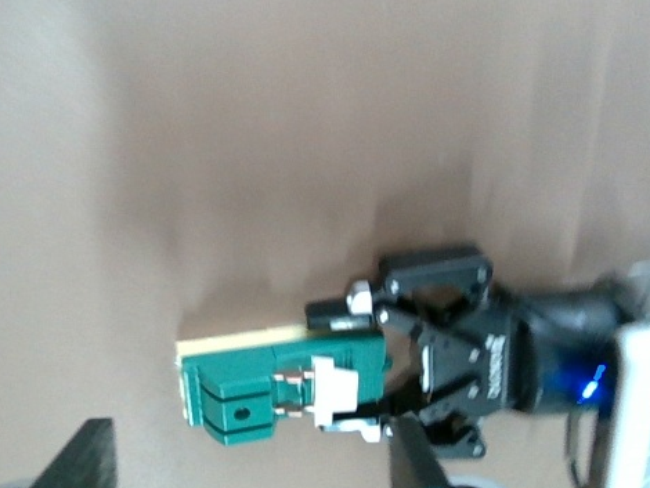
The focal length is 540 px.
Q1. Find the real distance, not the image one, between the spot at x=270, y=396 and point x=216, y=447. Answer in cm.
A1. around 8.7cm

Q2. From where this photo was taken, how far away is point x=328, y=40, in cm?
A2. around 27.4cm

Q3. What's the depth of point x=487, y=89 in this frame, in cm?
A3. around 31.0cm

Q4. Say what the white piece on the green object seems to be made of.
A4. Plastic, by the look of it.

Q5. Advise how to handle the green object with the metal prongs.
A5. Grip its sides gently, avoiding the prongs.

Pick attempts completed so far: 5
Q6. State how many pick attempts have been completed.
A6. 5 pick attempts

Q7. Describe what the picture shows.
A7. A black robotic gripper reaches in from the right to a green block with a white piece and metal prongs, above a plain beige surface.

